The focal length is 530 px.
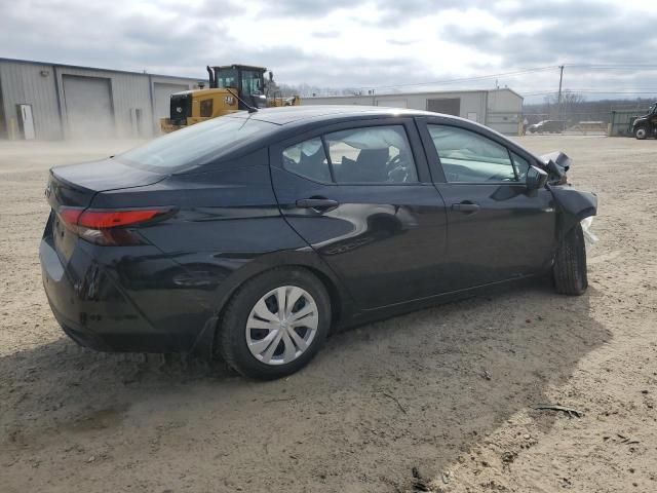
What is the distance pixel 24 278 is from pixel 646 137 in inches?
1439

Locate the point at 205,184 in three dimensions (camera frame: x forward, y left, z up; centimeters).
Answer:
(293, 67, 34)

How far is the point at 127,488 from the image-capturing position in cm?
234

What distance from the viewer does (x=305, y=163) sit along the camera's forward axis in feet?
10.7

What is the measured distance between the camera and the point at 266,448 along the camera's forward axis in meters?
2.63

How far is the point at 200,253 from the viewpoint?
281cm

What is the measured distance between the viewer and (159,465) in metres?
2.48

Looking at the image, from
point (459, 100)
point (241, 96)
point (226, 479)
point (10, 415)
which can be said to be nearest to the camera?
point (226, 479)

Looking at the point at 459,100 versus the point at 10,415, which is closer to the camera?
the point at 10,415

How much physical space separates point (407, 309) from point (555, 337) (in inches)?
43.7

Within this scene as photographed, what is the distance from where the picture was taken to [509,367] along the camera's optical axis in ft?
11.2

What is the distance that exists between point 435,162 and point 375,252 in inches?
33.6

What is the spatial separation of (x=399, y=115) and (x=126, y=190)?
1909mm

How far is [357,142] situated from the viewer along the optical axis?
353cm

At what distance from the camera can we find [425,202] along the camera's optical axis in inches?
142

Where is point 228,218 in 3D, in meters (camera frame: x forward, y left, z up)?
(2.91, 0.54, 0.15)

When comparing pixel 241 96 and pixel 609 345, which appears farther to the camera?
pixel 241 96

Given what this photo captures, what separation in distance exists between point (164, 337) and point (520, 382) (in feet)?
6.88

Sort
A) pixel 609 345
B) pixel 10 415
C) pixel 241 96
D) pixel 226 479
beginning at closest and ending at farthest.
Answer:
pixel 226 479 < pixel 10 415 < pixel 609 345 < pixel 241 96

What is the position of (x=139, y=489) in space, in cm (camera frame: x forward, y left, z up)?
(233, 82, -106)

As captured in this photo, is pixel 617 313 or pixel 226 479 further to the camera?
pixel 617 313

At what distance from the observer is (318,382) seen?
324cm

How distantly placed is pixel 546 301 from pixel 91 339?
354 cm
